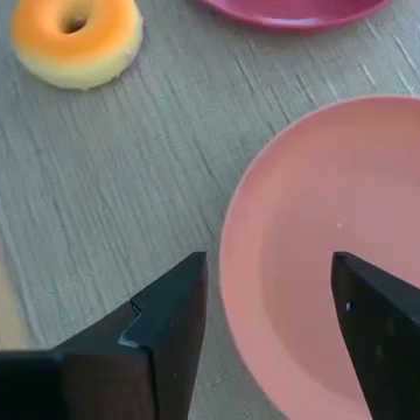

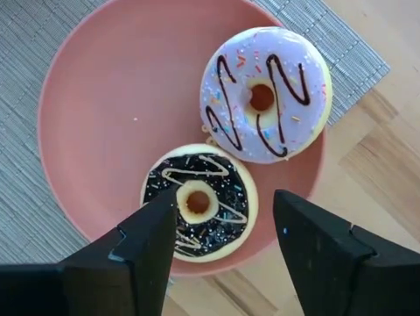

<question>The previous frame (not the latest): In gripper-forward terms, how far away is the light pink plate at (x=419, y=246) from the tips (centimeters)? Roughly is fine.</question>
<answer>Roughly 11 centimeters.</answer>
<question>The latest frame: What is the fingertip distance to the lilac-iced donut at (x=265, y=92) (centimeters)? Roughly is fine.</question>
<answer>Close to 8 centimeters.</answer>
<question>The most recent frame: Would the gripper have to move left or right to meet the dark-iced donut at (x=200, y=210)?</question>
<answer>Left, as far as I can tell.</answer>
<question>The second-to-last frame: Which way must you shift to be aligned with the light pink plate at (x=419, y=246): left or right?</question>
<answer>Right for the light pink plate at (x=419, y=246).</answer>
